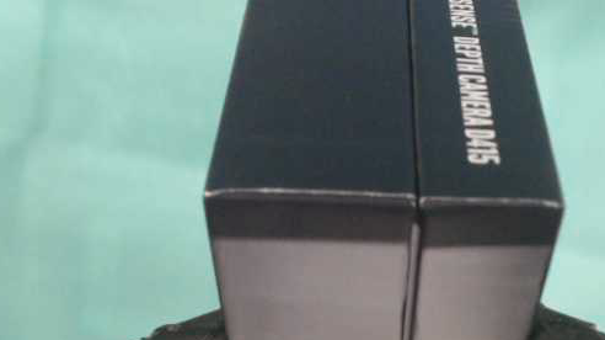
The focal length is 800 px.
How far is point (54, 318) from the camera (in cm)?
48.8
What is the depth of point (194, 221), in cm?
46.1
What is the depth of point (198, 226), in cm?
46.2
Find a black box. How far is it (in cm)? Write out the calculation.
Position in the image: (310, 195)
Endpoints: (215, 263), (408, 263)
Span in pixels = 408 - 215 = 193 px
Actual span ≈ 2.6 cm
Distance = focal length × actual span / span in pixels = 800 × 2.6 / 193 = 10.8 cm
